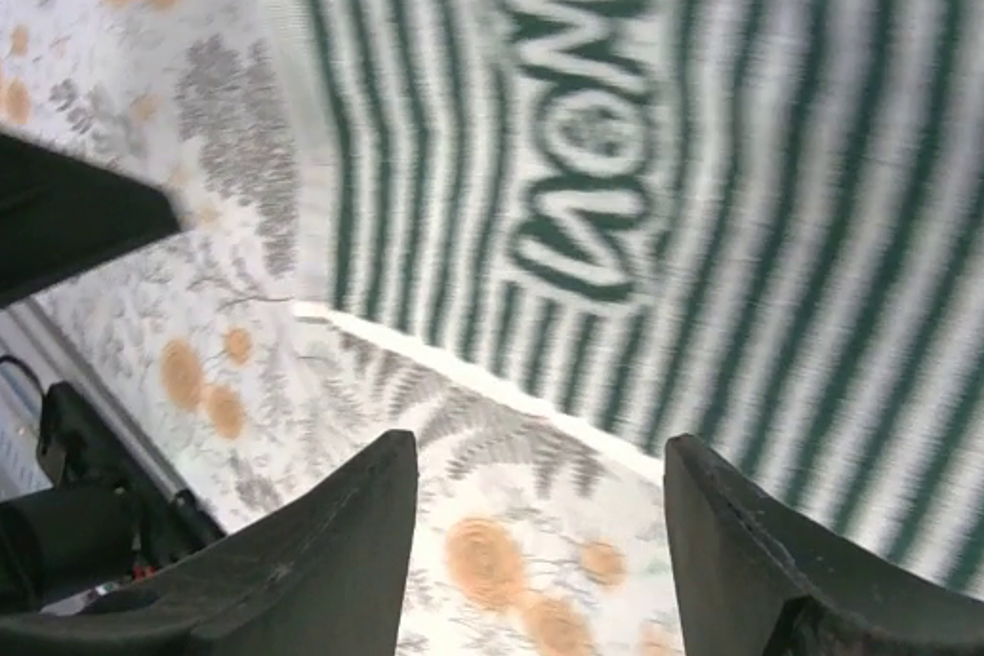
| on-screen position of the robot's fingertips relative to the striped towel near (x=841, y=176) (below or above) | below |
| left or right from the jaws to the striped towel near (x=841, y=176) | right |
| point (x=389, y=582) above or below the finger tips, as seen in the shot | below |
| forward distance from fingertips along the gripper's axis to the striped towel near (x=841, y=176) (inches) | 3.8 |
